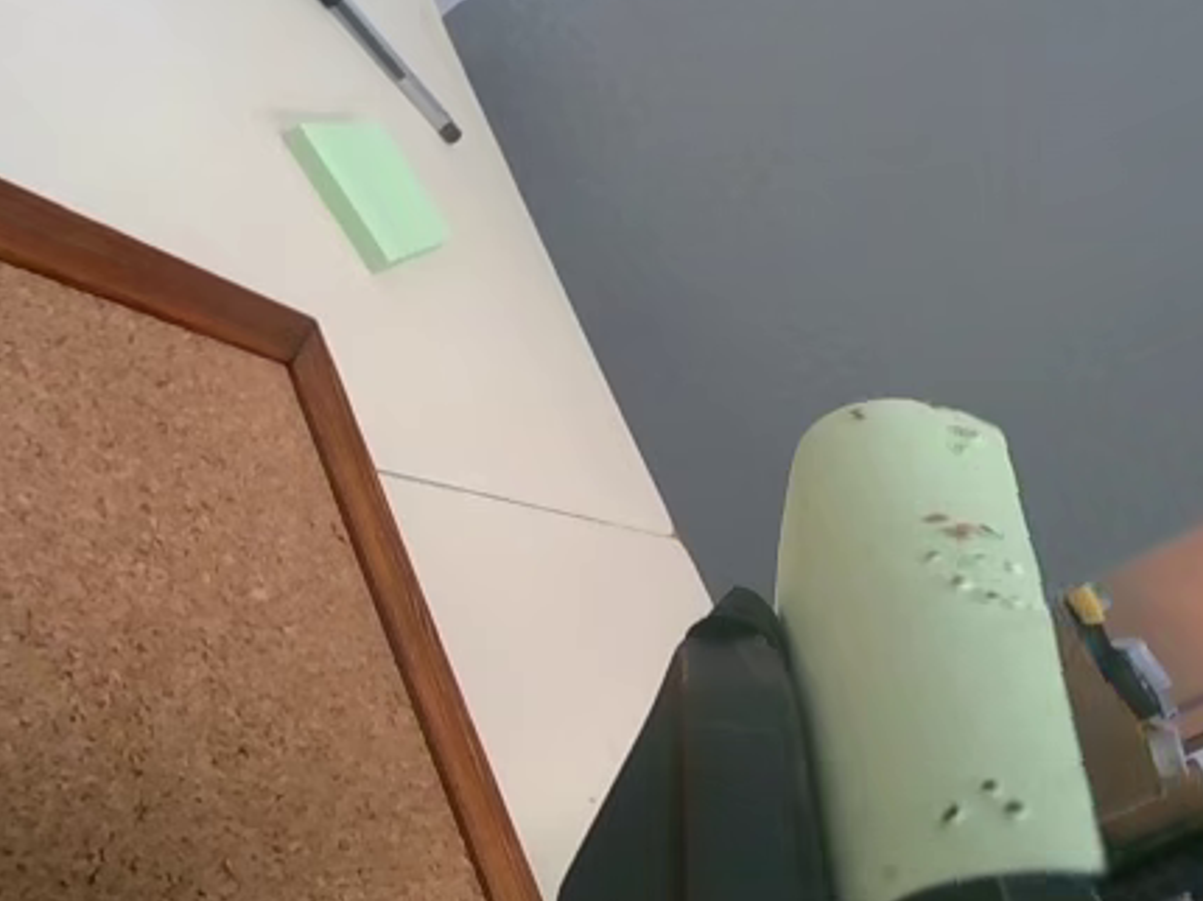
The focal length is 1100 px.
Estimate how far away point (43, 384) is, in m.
0.20
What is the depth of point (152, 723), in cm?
18.1
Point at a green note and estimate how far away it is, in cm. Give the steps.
Position in the image: (356, 166)
Edges: (327, 120), (411, 255)
Apparent size = sqrt((411 - 327)^2 + (255 - 120)^2) = 159 px
Physical size ≈ 5.6 cm
Distance from the camera = focal length * physical size / apparent size = 1100 * 5.6 / 159 = 38.7 cm
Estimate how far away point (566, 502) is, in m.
0.44
